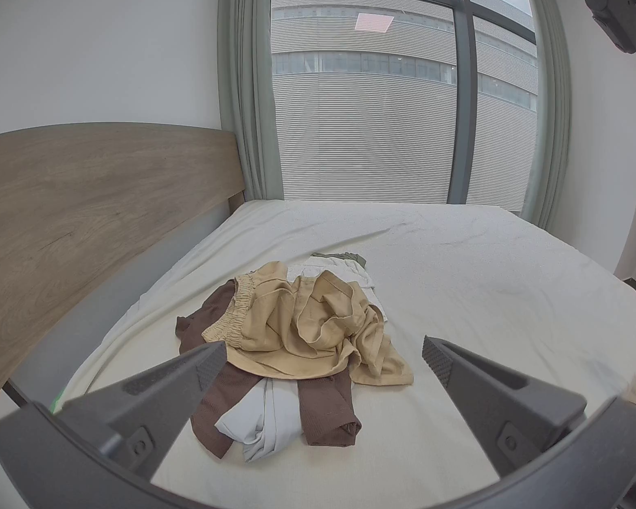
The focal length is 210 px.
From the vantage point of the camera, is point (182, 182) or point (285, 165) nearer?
point (182, 182)

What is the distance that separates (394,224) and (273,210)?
0.663m

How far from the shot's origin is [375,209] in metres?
1.213

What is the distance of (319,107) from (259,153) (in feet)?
1.732

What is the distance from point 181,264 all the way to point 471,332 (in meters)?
0.854

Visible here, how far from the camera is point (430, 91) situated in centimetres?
114.1

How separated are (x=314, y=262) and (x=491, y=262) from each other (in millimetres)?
644

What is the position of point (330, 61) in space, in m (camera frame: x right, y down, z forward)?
(0.080, -1.295, 1.081)

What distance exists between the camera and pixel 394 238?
0.838m

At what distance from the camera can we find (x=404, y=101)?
1193 millimetres

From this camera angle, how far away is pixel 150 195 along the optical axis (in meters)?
0.546

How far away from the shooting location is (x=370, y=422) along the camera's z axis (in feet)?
0.878

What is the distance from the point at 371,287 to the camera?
52.8 centimetres

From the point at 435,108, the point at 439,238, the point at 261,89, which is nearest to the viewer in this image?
the point at 439,238

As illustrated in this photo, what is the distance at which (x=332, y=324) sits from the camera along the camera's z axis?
1.158 feet

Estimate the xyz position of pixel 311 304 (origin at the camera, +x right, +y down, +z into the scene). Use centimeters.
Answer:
(-1.2, 9.3, 38.7)

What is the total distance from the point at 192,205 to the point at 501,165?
2.114m

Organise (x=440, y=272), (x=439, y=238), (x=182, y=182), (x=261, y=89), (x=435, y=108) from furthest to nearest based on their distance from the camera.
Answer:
1. (x=435, y=108)
2. (x=261, y=89)
3. (x=439, y=238)
4. (x=182, y=182)
5. (x=440, y=272)

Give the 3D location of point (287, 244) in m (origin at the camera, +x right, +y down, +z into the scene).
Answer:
(-0.114, -0.039, 0.786)

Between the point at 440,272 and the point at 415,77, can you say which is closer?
the point at 440,272

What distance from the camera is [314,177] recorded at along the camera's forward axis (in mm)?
1445

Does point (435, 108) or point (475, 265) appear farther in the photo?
point (435, 108)

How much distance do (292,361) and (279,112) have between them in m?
1.485
